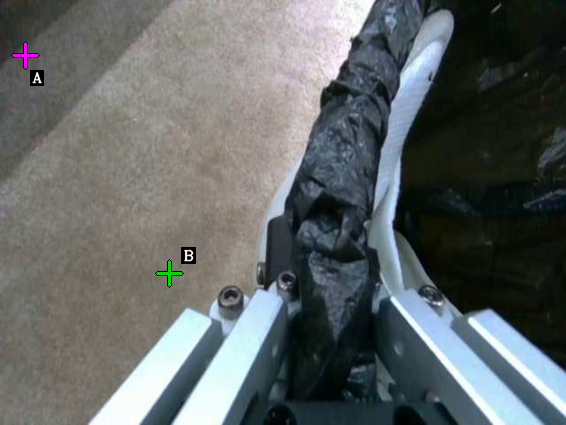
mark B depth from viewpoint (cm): 42.9
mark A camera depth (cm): 48.8
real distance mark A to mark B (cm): 38.6
